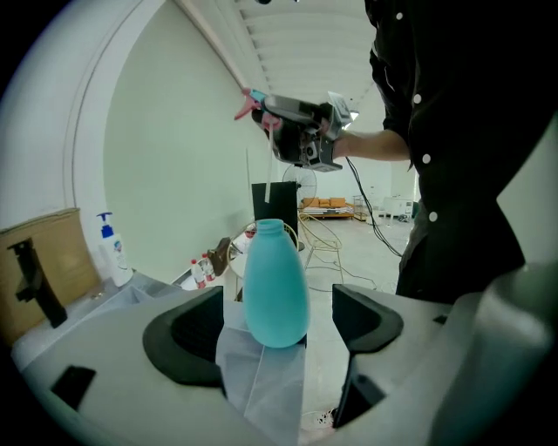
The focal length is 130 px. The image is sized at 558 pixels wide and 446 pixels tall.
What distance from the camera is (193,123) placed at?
0.758 metres

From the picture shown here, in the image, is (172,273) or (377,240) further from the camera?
(377,240)

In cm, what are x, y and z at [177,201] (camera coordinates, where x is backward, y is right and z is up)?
(-71.9, -65.8, 12.7)

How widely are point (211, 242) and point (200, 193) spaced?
0.434 metres

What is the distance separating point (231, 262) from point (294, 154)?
1059 mm

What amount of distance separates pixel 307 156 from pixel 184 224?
90.2 centimetres

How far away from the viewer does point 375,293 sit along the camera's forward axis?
57mm

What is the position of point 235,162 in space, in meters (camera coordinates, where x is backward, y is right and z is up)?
(-1.519, -0.546, 0.739)

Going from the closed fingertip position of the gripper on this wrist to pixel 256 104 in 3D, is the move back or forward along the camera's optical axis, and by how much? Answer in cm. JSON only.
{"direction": "forward", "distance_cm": 5.2}

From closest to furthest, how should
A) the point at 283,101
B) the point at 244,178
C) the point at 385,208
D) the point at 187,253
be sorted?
1. the point at 283,101
2. the point at 187,253
3. the point at 244,178
4. the point at 385,208

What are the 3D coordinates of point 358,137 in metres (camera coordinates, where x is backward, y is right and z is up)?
(-0.230, 0.171, 0.182)

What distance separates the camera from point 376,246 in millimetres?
2175

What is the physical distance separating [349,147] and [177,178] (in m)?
0.937

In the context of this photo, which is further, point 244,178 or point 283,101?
point 244,178

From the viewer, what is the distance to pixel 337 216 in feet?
13.705

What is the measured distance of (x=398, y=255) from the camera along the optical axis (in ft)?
5.751

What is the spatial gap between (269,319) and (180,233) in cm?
90.8

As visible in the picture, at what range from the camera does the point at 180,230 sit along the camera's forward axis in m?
0.751

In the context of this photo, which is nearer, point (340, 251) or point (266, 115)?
point (266, 115)

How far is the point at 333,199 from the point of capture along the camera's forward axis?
4.048 m

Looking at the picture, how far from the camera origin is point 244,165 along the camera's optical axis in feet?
5.853

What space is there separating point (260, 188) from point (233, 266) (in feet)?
2.349

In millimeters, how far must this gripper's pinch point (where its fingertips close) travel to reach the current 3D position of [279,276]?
10

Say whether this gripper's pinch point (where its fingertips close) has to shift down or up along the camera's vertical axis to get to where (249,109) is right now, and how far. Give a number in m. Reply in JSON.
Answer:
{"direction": "up", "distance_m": 0.228}

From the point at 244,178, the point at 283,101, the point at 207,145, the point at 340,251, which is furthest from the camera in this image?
the point at 340,251

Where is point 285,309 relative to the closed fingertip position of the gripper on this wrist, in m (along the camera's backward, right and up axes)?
(-0.003, -0.002, -0.032)

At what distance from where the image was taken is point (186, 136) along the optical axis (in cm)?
71.4
